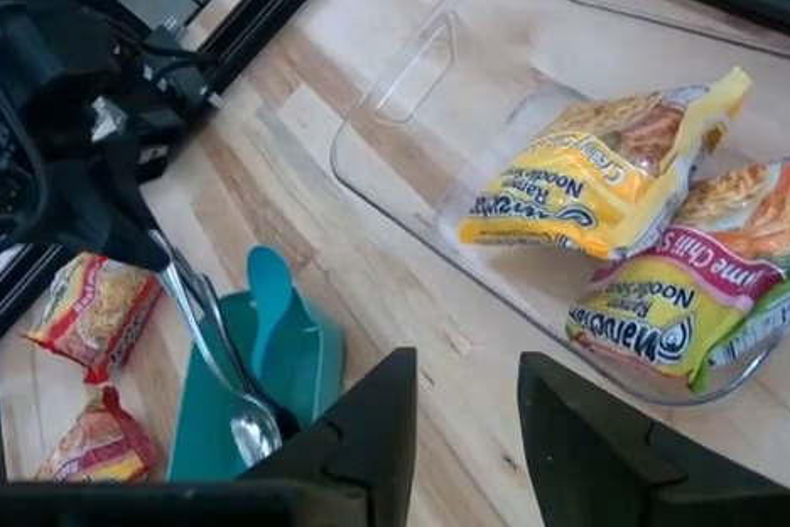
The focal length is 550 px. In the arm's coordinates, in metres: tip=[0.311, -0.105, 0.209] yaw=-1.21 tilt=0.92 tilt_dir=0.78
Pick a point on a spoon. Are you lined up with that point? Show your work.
Spoon: at (254, 429)
Spot straight below the gripper: (639, 480)
Error right in the image: about -0.250 m
Error up in the image: about 0.043 m
Image right, in the arm's axes = (cos(yaw), sin(yaw)) = (cos(-1.21), sin(-1.21)) = (0.353, -0.936)
Image up, in the arm's axes = (-sin(yaw), cos(yaw)) = (0.936, 0.353)
Move = error right * image right + error up * image up = -0.250 * (0.353, -0.936) + 0.043 * (0.936, 0.353) = (-0.048, 0.249) m
Target = tip + move = (0.311, -0.105) + (-0.048, 0.249) = (0.263, 0.144) m
Length of the move = sqrt((-0.048)^2 + 0.249^2) = 0.254 m
Lined up (within 0.02 m)? 0.254 >= 0.02, so no
